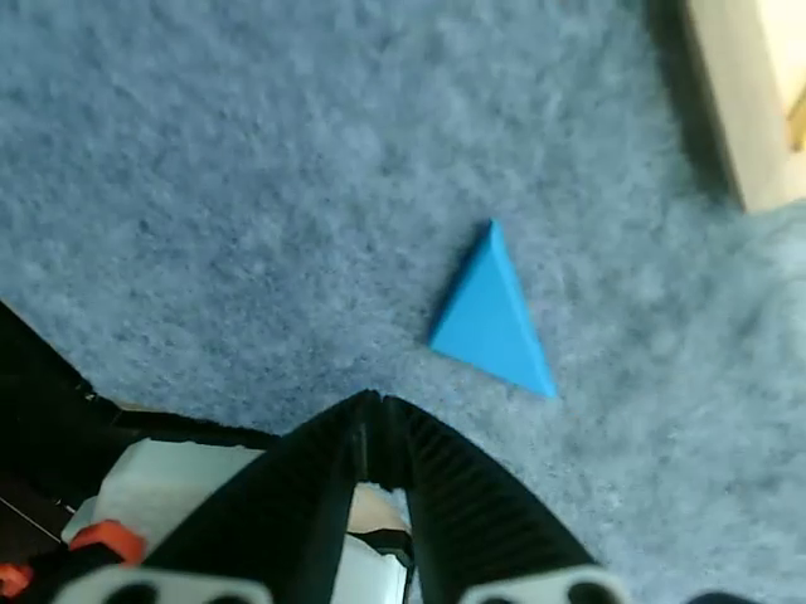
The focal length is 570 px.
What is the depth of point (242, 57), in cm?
10.9
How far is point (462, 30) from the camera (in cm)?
10.2
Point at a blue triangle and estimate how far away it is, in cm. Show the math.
Location: (494, 316)
Opposite edges: (427, 340), (526, 307)
Span in the image = sqrt((526 - 427)^2 + (340 - 307)^2) = 104 px
Real span ≈ 2.5 cm
Distance from the camera = focal length * real span / span in the image = 570 * 2.5 / 104 = 13.7 cm
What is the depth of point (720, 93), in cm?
9.6
